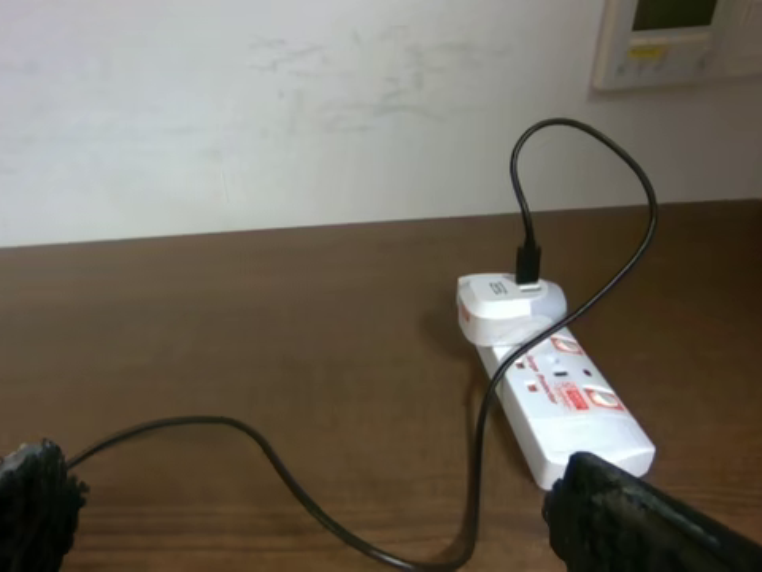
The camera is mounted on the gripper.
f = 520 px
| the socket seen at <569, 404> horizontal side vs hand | Right. |
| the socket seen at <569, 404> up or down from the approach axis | Down. |
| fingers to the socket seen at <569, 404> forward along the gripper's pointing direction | 17.7 centimeters. |
